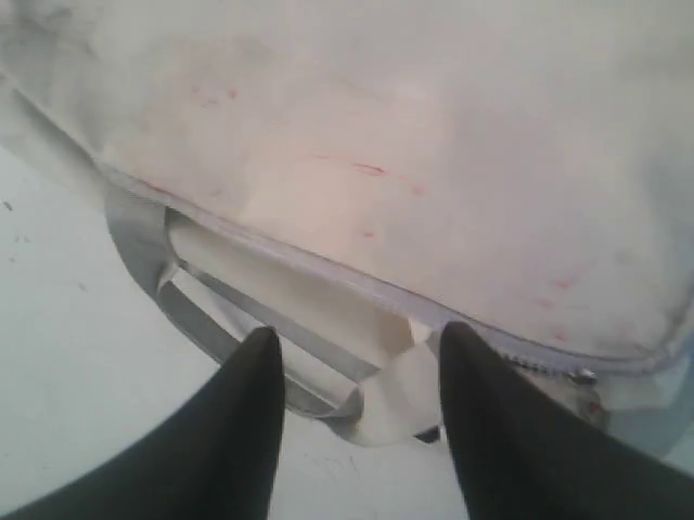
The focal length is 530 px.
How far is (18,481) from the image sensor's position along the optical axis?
1.281 feet

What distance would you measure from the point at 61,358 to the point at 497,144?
0.332 metres

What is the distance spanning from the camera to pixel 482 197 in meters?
0.190

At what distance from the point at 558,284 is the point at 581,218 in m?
0.024

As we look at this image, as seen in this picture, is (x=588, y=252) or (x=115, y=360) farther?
(x=115, y=360)

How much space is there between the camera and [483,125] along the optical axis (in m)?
0.193

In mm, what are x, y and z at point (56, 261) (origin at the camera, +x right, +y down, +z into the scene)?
(-198, 18, 369)

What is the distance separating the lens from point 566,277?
182mm

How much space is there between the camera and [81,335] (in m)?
0.369

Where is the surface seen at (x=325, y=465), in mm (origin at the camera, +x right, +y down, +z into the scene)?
(-12, 140, 328)

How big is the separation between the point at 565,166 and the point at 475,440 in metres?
0.122

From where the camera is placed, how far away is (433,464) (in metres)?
0.308

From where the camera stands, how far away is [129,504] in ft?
0.197

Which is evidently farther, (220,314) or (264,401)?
(220,314)

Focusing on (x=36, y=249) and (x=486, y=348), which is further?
(x=36, y=249)

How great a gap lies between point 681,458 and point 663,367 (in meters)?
0.142

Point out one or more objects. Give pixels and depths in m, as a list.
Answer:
- slider [586,376]: 0.184 m

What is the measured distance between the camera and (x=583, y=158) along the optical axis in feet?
0.601
